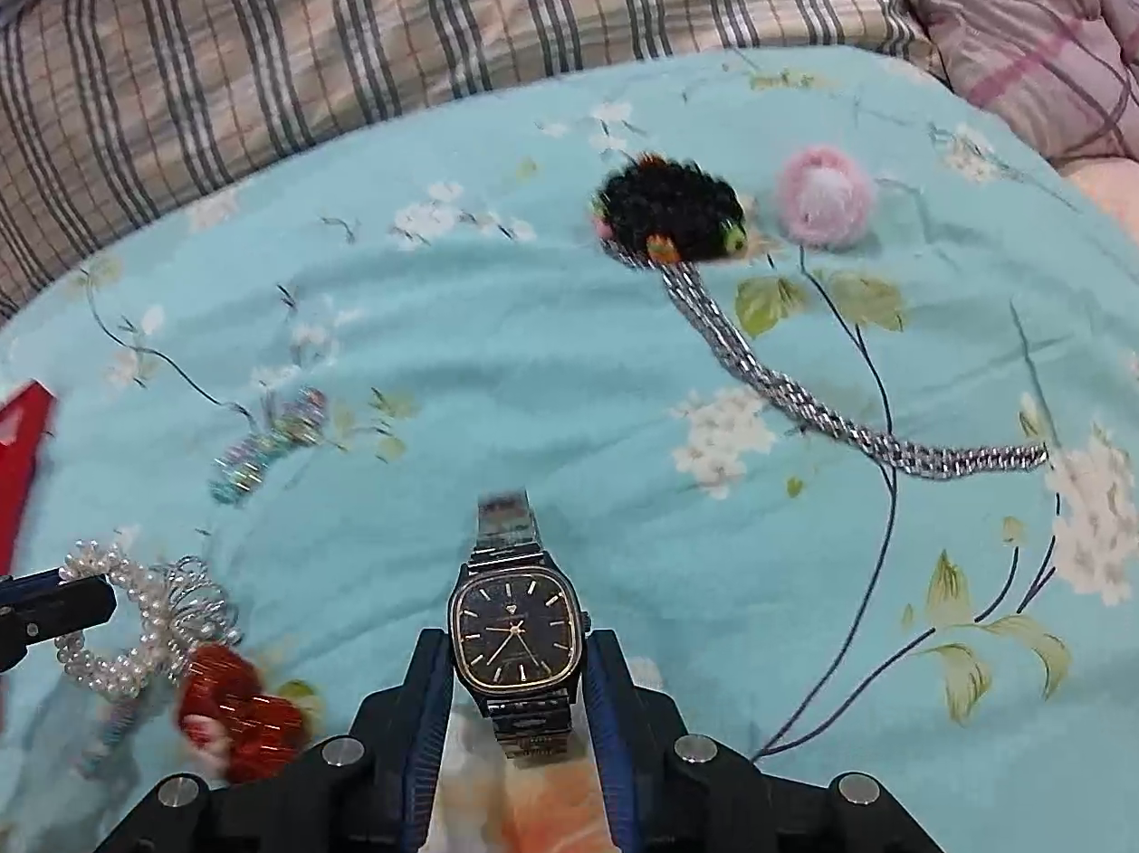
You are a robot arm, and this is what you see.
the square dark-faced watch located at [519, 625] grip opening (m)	0.029
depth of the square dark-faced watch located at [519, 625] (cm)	11.6
